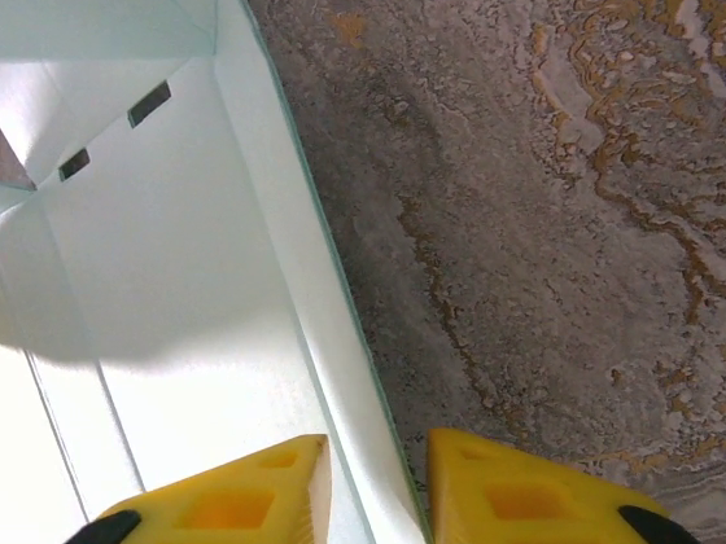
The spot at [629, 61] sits 4 in from the camera.
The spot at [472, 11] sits 4 in from the camera.
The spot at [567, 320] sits 5 in from the camera.
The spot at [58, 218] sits 7 in from the camera.
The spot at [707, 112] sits 4 in from the camera.
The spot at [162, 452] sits 7 in from the camera.
